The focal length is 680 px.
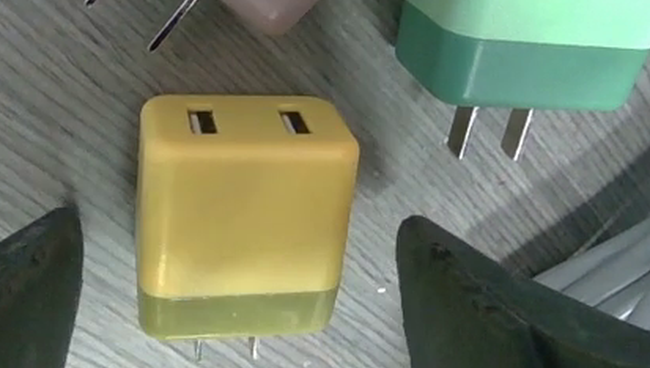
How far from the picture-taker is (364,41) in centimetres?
14.1

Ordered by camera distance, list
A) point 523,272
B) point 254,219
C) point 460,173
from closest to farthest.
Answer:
point 254,219
point 460,173
point 523,272

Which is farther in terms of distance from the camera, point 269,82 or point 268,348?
point 268,348

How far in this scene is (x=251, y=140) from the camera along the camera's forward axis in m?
0.12

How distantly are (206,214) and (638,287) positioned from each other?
106 millimetres

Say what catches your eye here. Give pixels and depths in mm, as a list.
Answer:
- yellow charger plug [247,189]: 121 mm

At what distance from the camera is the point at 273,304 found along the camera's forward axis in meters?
0.14

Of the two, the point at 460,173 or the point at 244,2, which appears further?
the point at 460,173

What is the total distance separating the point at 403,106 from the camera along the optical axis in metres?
0.15

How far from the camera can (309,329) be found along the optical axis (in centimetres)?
14.3

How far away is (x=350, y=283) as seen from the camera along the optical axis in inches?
6.99

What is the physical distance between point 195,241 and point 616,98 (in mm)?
81

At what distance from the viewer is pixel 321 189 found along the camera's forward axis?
12.6 centimetres

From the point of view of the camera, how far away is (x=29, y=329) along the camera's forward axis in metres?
0.11

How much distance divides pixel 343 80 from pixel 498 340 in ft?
0.23

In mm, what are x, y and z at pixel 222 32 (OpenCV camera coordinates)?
(-20, -30, 131)

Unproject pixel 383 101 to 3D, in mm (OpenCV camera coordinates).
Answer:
(12, -18, 150)

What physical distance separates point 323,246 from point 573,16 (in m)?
0.06
